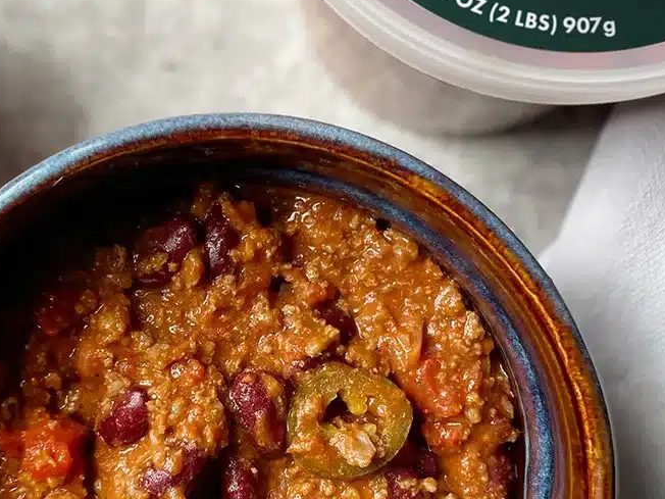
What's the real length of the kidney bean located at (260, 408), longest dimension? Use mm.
15

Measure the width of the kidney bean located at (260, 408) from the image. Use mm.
10

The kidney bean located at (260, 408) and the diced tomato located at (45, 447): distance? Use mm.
40

